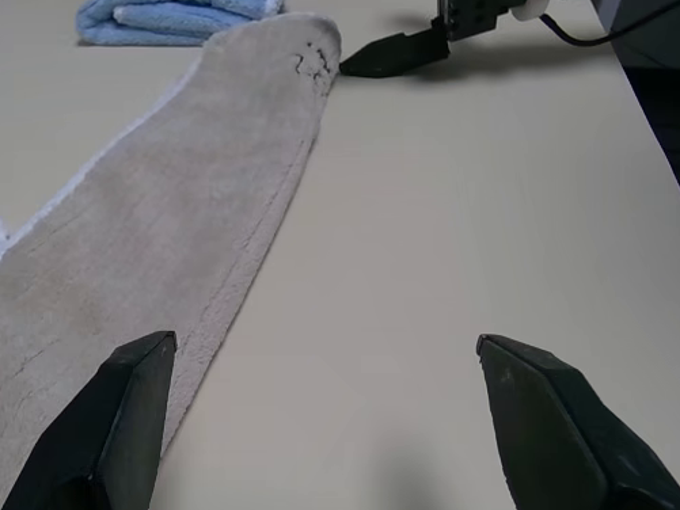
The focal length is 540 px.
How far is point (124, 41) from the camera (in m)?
0.474
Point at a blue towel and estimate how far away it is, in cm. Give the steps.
Pixel: (181, 2)
Endpoints: (82, 6), (282, 6)
Span in pixels = 282 − 82 = 200 px
Real span ≈ 18.1 cm
Depth = focal length × real span / span in pixels = 540 × 18.1 / 200 = 48.9 cm
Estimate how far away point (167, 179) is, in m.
0.279
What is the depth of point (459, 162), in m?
0.305
